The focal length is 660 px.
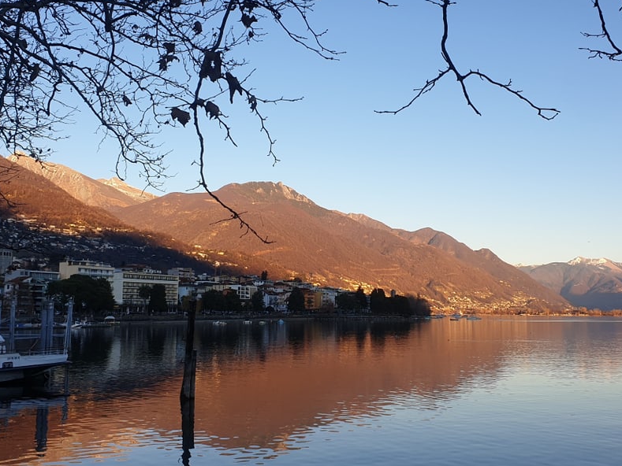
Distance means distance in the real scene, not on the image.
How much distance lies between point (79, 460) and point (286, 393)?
1602 cm

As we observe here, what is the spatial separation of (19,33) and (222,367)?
1846 inches

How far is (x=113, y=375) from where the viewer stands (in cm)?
4306

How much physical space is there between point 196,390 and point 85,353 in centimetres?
2574

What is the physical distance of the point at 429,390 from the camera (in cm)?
3721

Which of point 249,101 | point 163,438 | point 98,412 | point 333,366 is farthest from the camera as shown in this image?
point 333,366

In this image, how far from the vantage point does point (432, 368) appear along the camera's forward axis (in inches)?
1985

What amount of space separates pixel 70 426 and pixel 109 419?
1.74 metres

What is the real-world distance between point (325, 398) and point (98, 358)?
89.2 feet

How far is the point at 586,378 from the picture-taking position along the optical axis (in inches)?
1766

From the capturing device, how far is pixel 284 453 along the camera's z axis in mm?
21838

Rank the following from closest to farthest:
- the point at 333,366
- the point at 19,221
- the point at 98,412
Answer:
the point at 19,221, the point at 98,412, the point at 333,366

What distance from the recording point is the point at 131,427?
26375mm

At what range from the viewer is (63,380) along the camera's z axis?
40.6 metres

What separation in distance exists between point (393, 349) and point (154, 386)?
128 ft

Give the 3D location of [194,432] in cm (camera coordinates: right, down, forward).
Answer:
(-446, 765, 2528)

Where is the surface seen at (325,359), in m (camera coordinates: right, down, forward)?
(1.34, 11.22, 58.15)

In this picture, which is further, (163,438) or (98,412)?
(98,412)

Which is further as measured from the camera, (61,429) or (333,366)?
(333,366)

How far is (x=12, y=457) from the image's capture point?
21.3m

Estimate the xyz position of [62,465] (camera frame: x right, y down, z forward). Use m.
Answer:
(-7.61, 7.15, 20.41)

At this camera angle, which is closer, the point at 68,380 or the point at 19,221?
the point at 19,221

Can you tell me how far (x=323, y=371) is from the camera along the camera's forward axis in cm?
4792
